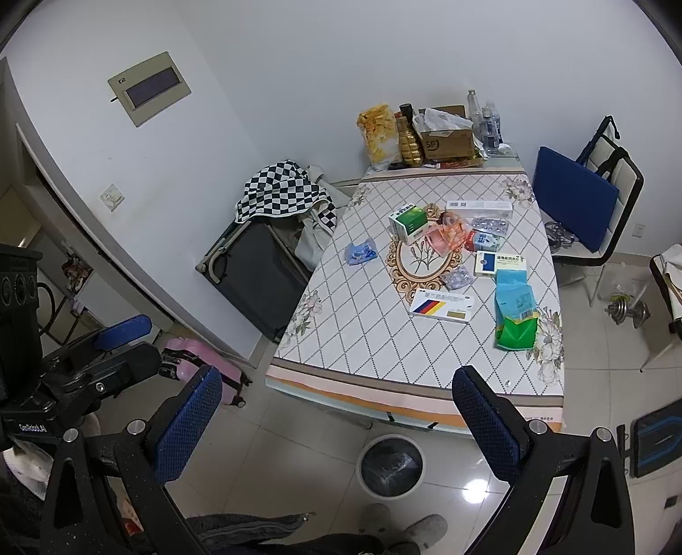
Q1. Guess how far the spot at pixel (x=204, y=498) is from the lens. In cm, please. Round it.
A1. The camera is 102 centimeters from the spot at pixel (x=204, y=498).

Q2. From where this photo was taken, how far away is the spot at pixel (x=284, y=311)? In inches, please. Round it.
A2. Close to 60 inches.

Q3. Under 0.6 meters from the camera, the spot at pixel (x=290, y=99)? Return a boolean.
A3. false

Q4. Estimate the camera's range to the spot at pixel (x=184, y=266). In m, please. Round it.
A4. I'd say 1.13 meters.

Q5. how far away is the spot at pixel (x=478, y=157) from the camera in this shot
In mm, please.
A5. I'd say 909 millimeters.

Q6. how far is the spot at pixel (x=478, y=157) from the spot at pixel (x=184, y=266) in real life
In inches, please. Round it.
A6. approx 53 inches

